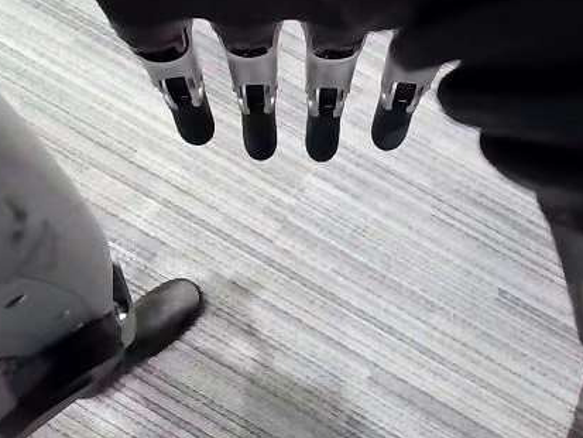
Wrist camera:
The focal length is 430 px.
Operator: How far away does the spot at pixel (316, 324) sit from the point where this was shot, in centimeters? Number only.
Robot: 53.9
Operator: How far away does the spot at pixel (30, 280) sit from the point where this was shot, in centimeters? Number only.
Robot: 15.5
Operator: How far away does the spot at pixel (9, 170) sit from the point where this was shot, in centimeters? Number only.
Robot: 12.5
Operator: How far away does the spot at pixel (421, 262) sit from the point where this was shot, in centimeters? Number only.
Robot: 57.2
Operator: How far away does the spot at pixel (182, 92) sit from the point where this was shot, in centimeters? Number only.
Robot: 13.8
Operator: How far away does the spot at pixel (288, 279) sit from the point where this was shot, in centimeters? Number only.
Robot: 55.6
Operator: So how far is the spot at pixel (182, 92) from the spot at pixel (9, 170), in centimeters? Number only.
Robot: 5.4
